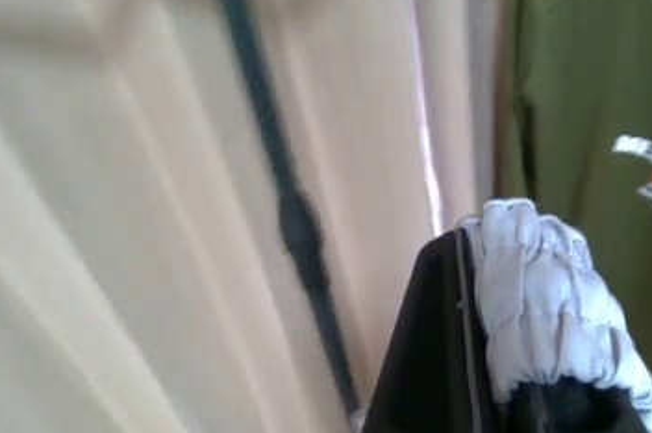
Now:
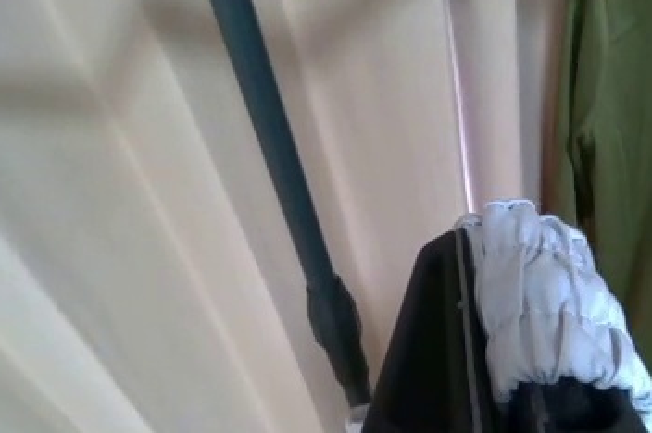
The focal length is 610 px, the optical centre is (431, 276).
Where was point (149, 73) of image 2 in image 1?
[146, 22]
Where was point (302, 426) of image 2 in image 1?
[277, 361]
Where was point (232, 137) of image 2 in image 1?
[218, 82]
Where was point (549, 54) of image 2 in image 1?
[498, 21]
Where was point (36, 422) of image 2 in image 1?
[33, 346]
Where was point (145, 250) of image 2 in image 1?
[138, 185]
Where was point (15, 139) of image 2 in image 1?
[29, 74]
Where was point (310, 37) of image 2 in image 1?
out of view
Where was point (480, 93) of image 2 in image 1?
[435, 51]
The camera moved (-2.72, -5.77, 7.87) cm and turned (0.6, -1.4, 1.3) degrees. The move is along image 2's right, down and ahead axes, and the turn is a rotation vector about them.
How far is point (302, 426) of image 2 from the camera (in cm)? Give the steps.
In image 1: (277, 361)
Lens distortion: small
Without the rotation = (277, 361) rotated by (-0.6, 1.4, -1.3) degrees = (295, 370)
Disparity in y = 370 - 426 = -56 px
Pixels from centre = 370 - 276 = 94 px
Depth = (focal length × move down - pixels from centre × move ahead) / disparity = (610 × (-5.77) - 94 × 7.87) / (-56) = (-3519.7 - 739.78) / (-56) = -4259.48 / (-56) = 76.1 cm
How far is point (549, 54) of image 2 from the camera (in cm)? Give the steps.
In image 1: (498, 21)
Lens distortion: small
Without the rotation = (498, 21) rotated by (-0.6, 1.4, -1.3) degrees = (507, 26)
Disparity in x = 507 - 549 = -42 px
Pixels from centre = 507 - 431 = 76 px
Depth = (focal length × move right - pixels from centre × move ahead) / disparity = (610 × (-2.72) - 76 × 7.87) / (-42) = (-1659.2 - 598.12) / (-42) = -2257.32 / (-42) = 53.7 cm
